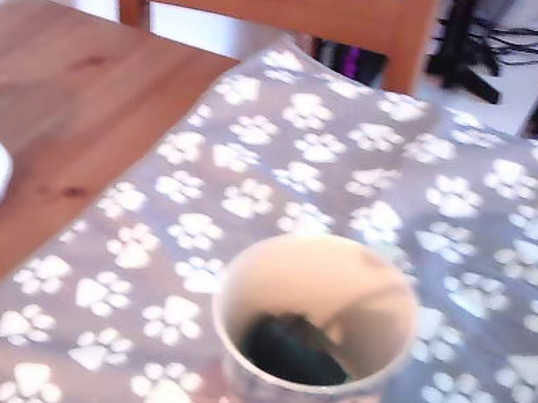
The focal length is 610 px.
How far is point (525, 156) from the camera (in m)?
0.413
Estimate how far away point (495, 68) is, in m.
1.113
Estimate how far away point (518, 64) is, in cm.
112.7
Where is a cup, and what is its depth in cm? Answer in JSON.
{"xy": [326, 277], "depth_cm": 28.9}
